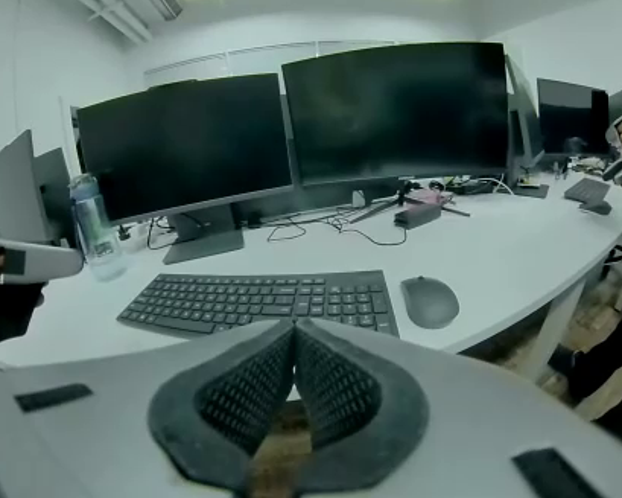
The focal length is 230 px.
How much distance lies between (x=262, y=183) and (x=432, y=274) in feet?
1.48

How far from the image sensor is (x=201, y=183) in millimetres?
526

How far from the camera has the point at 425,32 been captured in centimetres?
227.5

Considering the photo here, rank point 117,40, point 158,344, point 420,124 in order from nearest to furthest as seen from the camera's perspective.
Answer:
point 158,344, point 420,124, point 117,40

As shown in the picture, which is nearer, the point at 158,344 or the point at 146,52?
the point at 158,344

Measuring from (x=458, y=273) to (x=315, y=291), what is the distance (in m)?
0.24

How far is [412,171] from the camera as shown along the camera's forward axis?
59.1cm

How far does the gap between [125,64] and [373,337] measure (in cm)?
397.5

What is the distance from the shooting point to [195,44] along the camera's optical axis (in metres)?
2.02

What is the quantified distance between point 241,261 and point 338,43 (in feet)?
10.67

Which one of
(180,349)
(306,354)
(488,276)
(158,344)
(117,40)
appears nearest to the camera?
(180,349)

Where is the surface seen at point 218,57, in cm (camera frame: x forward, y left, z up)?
(214.7, 116.8, 239.2)

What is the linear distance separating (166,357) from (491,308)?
356 mm

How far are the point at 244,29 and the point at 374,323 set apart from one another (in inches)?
135.92

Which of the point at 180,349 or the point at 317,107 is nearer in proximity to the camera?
the point at 180,349

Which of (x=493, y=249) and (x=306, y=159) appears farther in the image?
(x=306, y=159)

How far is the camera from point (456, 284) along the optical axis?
33.1 centimetres

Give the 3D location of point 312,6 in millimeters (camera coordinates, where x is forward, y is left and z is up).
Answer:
(1994, -73, 3094)

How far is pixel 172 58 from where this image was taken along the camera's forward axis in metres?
2.04

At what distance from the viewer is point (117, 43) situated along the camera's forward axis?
65.25 inches

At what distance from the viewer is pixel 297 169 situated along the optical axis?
660 millimetres

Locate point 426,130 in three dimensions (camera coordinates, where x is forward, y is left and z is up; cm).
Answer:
(52.5, -31.3, 30.4)

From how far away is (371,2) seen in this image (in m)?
2.02
